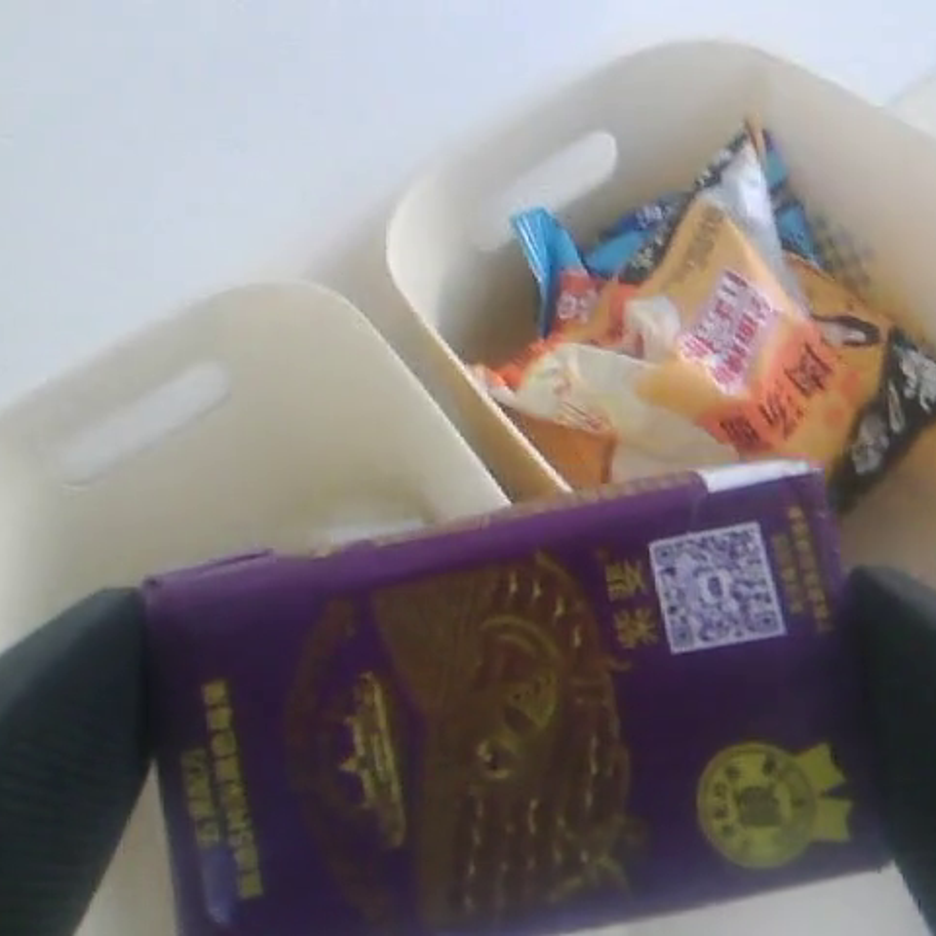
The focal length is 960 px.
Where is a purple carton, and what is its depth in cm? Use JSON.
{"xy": [556, 716], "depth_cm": 8.2}
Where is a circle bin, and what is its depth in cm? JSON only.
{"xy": [256, 424], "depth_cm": 41.0}
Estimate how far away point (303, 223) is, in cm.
37.5
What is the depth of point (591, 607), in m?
0.104
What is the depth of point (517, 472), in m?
0.298
